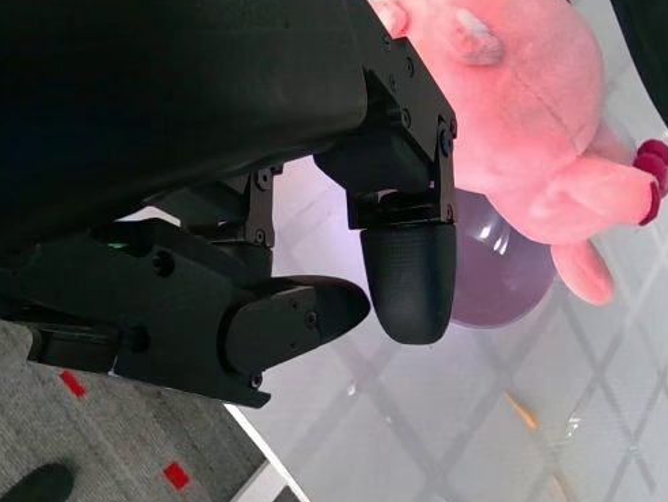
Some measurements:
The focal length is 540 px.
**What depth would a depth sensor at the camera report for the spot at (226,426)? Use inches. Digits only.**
39.2

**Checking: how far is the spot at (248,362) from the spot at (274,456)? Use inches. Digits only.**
7.1

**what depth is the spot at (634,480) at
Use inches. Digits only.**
19.0

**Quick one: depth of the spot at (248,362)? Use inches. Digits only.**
4.2

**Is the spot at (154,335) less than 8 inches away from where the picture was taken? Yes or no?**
yes

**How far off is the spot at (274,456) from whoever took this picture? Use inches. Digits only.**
10.5

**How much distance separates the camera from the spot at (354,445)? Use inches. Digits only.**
11.6

